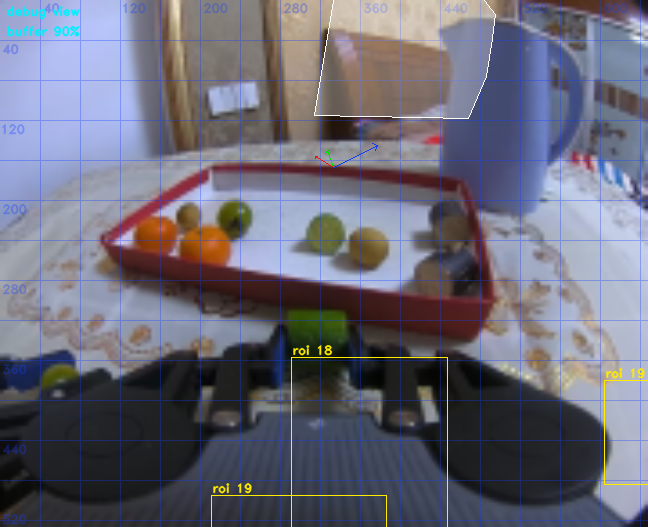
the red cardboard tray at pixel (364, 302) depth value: 7 inches
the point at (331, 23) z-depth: 38 inches
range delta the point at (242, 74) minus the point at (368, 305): 27 inches
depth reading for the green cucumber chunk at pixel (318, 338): 5 inches
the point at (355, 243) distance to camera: 9 inches
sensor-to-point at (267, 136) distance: 40 inches
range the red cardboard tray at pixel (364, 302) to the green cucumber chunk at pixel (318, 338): 2 inches
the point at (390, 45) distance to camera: 44 inches
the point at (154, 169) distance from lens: 21 inches
